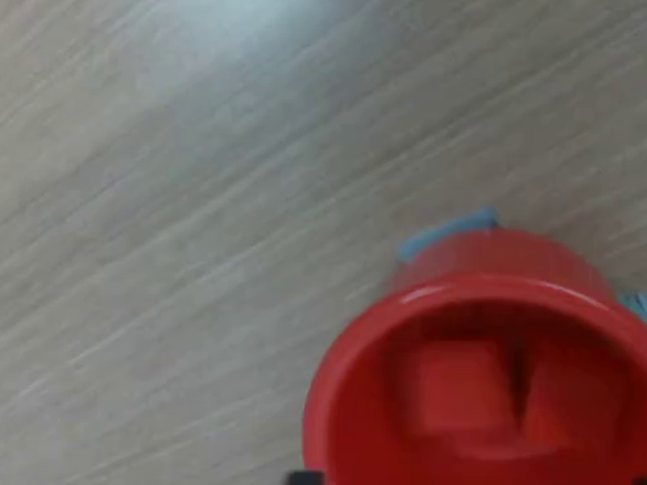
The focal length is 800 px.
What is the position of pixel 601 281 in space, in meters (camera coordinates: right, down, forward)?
(0.081, 0.011, 0.237)

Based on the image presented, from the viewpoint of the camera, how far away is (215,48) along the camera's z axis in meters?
0.26

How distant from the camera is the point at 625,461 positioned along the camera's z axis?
23.2 cm

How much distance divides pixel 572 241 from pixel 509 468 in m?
0.08

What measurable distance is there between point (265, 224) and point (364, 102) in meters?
0.05

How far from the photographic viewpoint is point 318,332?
280mm

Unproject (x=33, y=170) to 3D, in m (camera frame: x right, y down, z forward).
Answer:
(-0.102, -0.025, 0.283)

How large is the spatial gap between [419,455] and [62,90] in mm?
170

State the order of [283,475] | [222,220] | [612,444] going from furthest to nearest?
[283,475] > [222,220] > [612,444]

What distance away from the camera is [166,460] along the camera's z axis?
307 millimetres

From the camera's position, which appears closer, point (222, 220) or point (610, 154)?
point (610, 154)

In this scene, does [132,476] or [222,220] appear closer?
[222,220]

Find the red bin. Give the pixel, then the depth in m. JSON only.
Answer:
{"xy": [341, 444], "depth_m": 0.215}

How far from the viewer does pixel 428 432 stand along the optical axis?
269mm

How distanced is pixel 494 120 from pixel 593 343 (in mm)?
75

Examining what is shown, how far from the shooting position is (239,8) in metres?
0.25

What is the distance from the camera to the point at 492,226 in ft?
0.84

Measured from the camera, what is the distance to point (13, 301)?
0.984 ft
